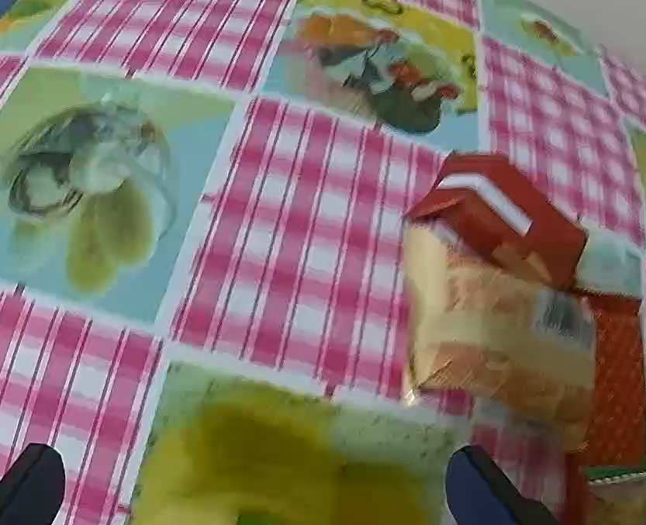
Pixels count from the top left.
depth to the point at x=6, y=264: 15.7 centimeters
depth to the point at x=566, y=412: 16.3 centimeters
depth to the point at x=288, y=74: 22.7 centimeters
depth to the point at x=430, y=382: 15.1 centimeters
